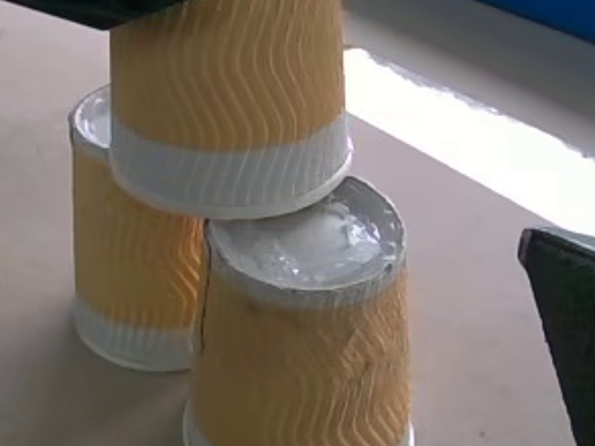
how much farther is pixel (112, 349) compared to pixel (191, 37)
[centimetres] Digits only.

9.4

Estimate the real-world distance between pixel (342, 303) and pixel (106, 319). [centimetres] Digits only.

10.9

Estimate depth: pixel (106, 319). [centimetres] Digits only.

27.9

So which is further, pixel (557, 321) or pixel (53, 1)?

pixel (53, 1)

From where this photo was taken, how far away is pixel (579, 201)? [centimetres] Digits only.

37.5

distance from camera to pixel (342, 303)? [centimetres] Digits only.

20.3

